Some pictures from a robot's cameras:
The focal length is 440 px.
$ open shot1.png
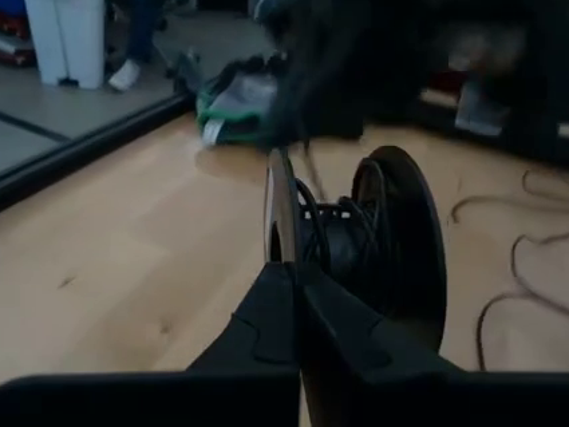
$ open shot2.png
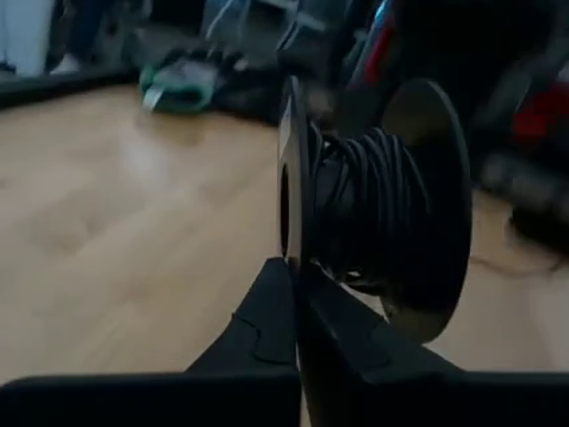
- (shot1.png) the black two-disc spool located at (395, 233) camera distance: 0.137 m.
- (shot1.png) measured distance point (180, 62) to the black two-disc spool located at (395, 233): 0.466 m.
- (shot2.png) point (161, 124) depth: 0.445 m.
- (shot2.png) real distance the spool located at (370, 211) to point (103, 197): 0.235 m.
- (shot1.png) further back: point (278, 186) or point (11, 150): Point (11, 150).
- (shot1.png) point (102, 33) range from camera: 2.451 m.
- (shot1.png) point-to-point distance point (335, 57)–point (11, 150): 2.045 m.
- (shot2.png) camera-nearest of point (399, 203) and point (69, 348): Point (399, 203).
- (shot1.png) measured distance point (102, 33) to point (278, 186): 2.756 m.
